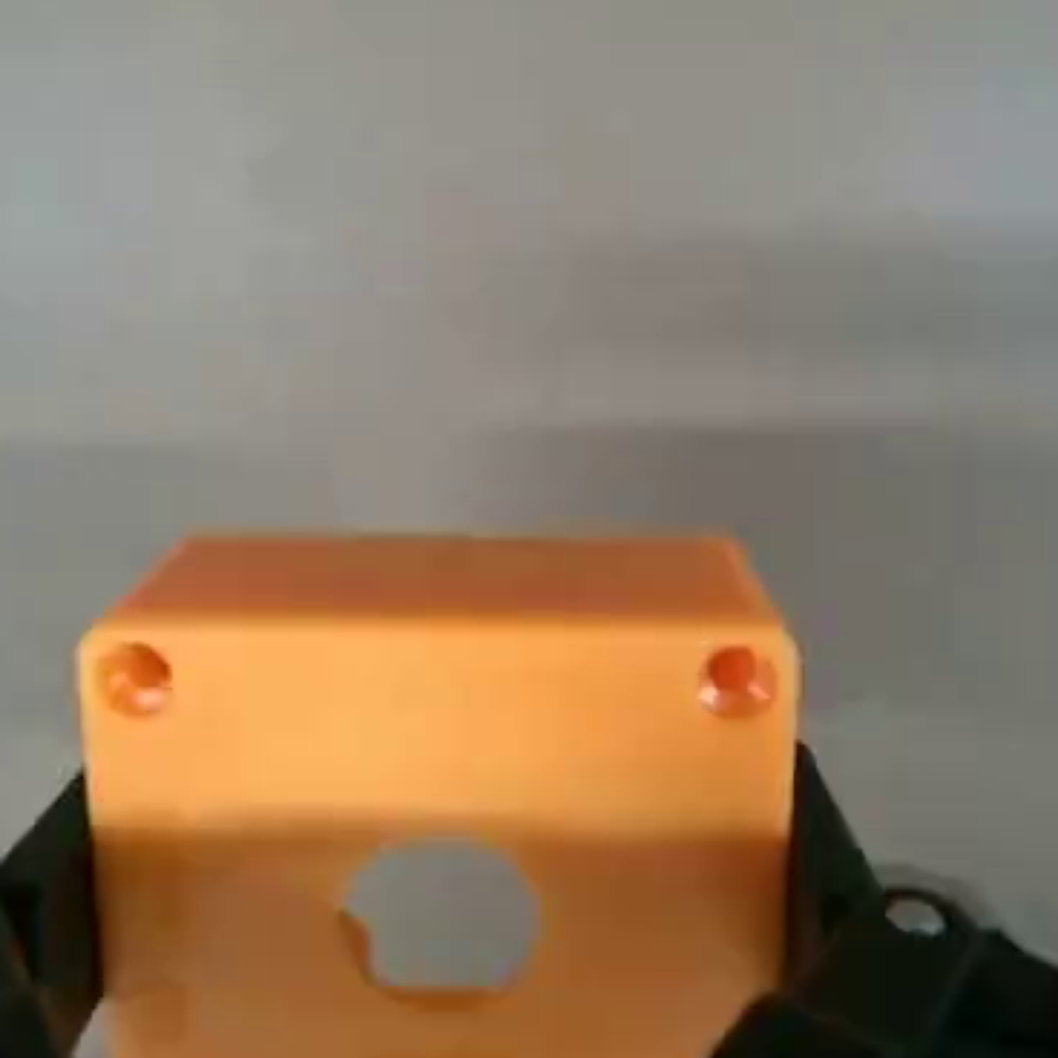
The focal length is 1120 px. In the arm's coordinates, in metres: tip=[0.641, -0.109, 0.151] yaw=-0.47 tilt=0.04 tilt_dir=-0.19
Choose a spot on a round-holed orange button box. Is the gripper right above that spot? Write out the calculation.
Round-holed orange button box: at (438, 786)
Where the gripper would land: (478, 525)
Gap right in the image: about -0.001 m
Gap up in the image: about 0.014 m, ignoring height (the point only appears below the landing spot because of the viewpoint)
Image right, in the arm's axes = (cos(yaw), sin(yaw)) = (cos(-0.47), sin(-0.47)) = (0.892, -0.453)
Image up, in the arm's axes = (-sin(yaw), cos(yaw)) = (0.453, 0.892)
Move = gap right * image right + gap up * image up = -0.001 * (0.892, -0.453) + 0.014 * (0.453, 0.892) = (0.005, 0.013) m
Goal = tip + move = (0.641, -0.109) + (0.005, 0.013) = (0.646, -0.096) m
Length of the move = sqrt(0.005^2 + 0.013^2) = 0.014 m
Lined up (within 0.02 m)? 0.014 < 0.02, so yes
